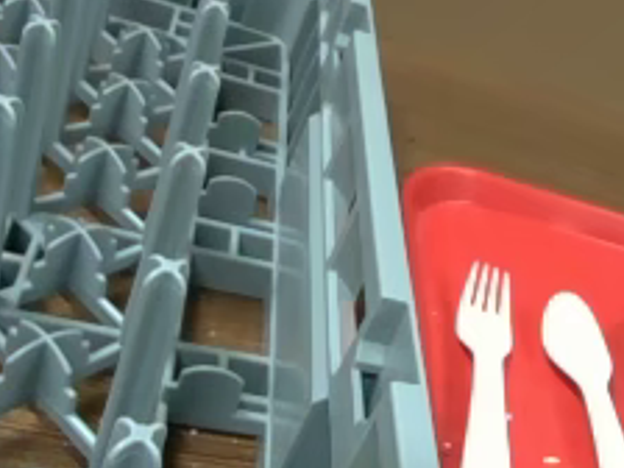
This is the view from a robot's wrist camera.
The surface at column 472, row 90 is how far from the camera in mm? Digits only. 594
The surface at column 168, row 419 is how far from the camera in mm? Digits only. 300
The surface at column 238, row 452 is how far from the camera in mm? Digits only. 306
The surface at column 589, row 221 is how far from the camera in mm? Digits only. 485
The surface at column 118, row 174 is how far from the camera in mm? Digits only. 362
